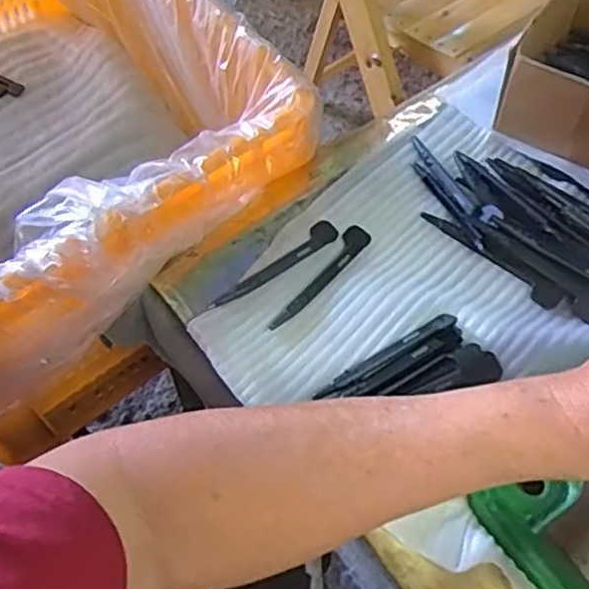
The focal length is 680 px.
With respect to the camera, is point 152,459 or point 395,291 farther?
point 395,291

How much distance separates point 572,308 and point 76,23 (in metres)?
0.594

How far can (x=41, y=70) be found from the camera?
71.6 centimetres

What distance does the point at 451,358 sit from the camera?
1.354 ft

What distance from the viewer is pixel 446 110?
0.518m

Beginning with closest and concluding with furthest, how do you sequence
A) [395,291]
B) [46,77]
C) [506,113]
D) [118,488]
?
[118,488] < [395,291] < [506,113] < [46,77]

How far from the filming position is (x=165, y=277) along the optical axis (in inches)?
17.56

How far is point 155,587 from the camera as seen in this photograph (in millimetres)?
301

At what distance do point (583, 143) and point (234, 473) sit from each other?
33.5 centimetres

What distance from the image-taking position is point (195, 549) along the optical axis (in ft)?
0.963

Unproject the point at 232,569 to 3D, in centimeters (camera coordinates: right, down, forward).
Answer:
(-2.7, 11.6, 30.2)

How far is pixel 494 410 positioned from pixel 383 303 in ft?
0.462

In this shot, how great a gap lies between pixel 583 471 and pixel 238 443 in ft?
0.460

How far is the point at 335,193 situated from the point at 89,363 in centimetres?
24.5

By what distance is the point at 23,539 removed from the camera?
24.2cm

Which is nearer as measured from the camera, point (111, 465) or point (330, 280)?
point (111, 465)

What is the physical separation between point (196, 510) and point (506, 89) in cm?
35.3

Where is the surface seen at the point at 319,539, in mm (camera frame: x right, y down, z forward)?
(9, 101, 299)

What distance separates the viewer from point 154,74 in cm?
63.4

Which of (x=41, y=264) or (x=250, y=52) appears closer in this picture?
(x=41, y=264)

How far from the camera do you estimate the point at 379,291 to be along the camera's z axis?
1.440 feet

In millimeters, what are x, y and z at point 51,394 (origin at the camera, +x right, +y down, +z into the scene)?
(-195, 80, 534)

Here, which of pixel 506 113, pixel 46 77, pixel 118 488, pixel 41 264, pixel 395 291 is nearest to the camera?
pixel 118 488
